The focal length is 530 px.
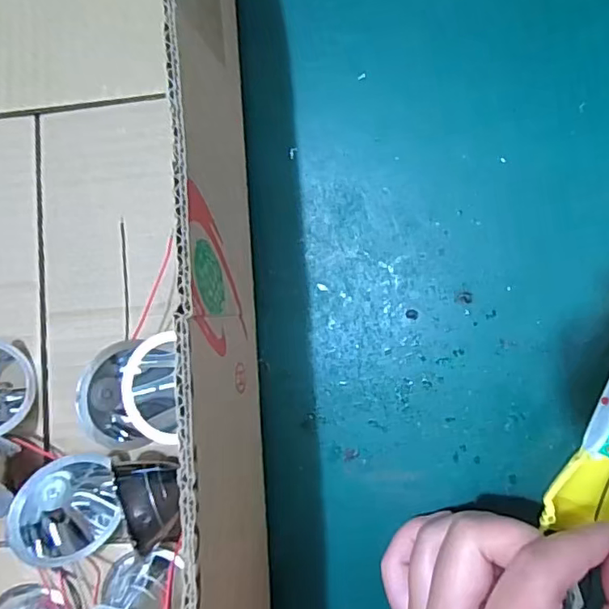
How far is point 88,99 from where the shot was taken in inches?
10.40

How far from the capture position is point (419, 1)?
0.236 meters

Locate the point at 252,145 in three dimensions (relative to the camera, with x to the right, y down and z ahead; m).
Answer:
(-0.023, -0.077, 0.256)

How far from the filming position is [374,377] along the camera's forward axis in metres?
0.245

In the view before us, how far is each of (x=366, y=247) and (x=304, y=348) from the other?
2.19 inches

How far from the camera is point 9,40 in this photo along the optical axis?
0.277m

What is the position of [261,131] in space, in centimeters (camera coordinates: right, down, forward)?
(-1.9, -8.4, 25.6)

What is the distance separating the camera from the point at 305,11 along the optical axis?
0.826 feet

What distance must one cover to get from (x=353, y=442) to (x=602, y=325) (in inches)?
4.92

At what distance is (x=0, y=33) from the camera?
0.279m

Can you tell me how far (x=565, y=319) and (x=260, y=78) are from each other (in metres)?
0.184

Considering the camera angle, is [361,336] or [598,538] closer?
[598,538]

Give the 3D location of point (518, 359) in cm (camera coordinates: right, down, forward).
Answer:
(9.7, 2.5, 22.7)

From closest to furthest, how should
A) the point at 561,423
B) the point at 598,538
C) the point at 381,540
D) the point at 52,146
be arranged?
the point at 598,538 < the point at 561,423 < the point at 381,540 < the point at 52,146

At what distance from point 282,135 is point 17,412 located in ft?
0.583

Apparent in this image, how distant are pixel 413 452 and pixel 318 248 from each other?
0.104 metres

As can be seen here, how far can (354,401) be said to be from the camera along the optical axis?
0.813 ft

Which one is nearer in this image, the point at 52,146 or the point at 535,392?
the point at 535,392

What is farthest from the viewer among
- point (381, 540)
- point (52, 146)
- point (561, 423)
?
point (52, 146)

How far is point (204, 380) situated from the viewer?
0.189 m

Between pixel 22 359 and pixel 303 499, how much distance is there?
14.7 cm

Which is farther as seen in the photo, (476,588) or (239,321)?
(239,321)

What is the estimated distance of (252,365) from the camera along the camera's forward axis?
0.812 ft
